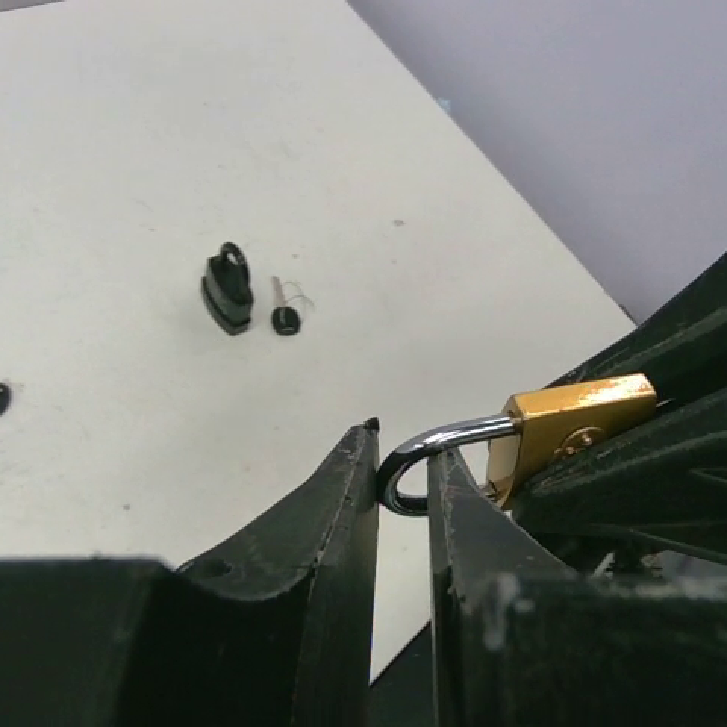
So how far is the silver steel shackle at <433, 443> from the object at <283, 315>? Approximately 493 millimetres.
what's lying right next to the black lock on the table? a key with a black head
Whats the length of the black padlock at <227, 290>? Approximately 75 millimetres.
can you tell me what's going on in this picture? a dark gripper is holding a brass padlock by its shiny shackle above a white table, where a black padlock and a key are lying.
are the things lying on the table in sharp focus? no, they're a bit blurry
